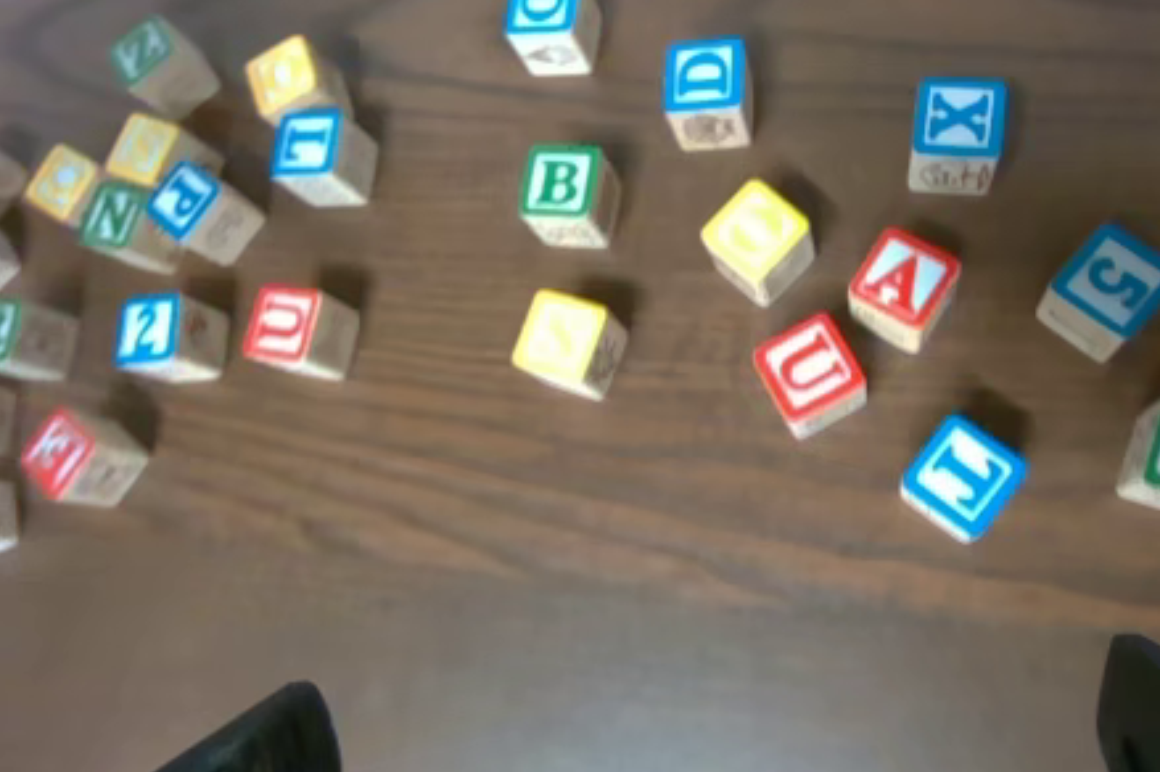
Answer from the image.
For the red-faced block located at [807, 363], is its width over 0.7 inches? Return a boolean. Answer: True
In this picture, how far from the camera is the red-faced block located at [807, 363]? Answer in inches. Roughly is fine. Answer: 12
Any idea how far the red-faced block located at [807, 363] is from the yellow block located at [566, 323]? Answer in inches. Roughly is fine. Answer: 4
